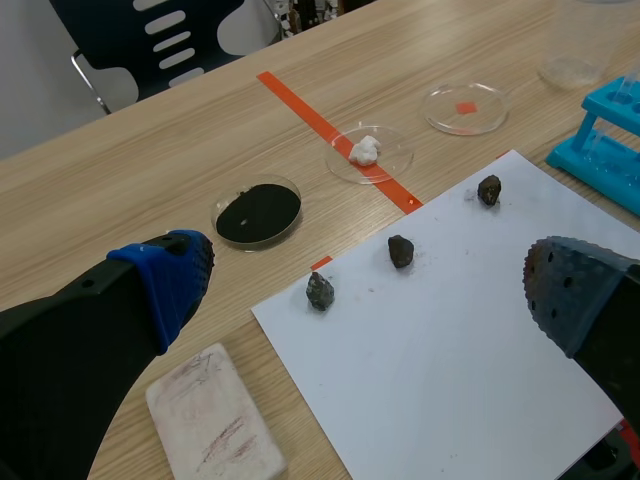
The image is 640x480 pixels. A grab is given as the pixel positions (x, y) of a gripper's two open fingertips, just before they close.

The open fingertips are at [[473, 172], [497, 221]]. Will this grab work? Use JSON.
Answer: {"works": true}

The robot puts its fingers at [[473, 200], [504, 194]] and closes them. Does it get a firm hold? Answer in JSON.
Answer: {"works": true}

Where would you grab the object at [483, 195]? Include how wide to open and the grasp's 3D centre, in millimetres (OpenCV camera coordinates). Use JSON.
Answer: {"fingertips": [[466, 198], [508, 192]], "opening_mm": 37, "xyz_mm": [149, -47, 356]}

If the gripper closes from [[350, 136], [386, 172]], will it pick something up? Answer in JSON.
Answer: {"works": true}

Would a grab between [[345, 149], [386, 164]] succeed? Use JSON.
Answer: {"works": true}

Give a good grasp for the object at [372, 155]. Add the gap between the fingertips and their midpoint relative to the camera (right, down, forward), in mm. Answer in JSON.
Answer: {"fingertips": [[348, 147], [388, 160]], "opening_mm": 47, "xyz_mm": [46, -97, 410]}

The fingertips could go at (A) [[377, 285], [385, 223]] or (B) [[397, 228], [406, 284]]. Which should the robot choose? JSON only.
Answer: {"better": "B", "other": "slips"}

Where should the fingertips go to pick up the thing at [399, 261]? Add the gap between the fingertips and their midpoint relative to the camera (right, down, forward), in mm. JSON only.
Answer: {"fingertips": [[374, 252], [425, 256]], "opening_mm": 42, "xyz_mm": [64, 6, 330]}

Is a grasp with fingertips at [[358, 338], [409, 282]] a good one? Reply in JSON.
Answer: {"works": false, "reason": "misses"}

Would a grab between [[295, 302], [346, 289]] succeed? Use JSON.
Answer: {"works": true}

